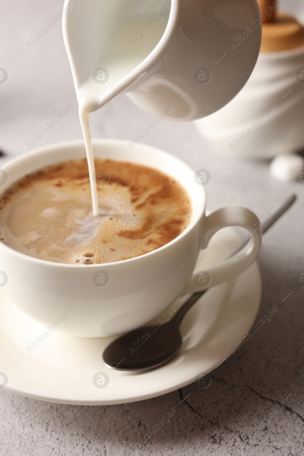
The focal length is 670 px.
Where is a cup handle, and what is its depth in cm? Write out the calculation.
Position in the image: (233, 260)
Endpoints: (202, 290), (248, 209)
Span in pixels = sqrt((248 - 202)^2 + (290 - 209)^2) = 93 px
Actual span: about 4.3 cm
Distance = focal length * actual span / span in pixels = 670 * 4.3 / 93 = 31.0 cm
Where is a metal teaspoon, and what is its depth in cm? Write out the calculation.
Position in the image: (162, 333)
Endpoints: (119, 370), (295, 199)
Span in pixels = sqrt((295 - 119)^2 + (370 - 199)^2) = 245 px
Actual span: about 10.9 cm
Distance = focal length * actual span / span in pixels = 670 * 10.9 / 245 = 29.8 cm
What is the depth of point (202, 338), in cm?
30.2
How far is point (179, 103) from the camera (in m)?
0.284
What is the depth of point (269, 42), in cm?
41.3
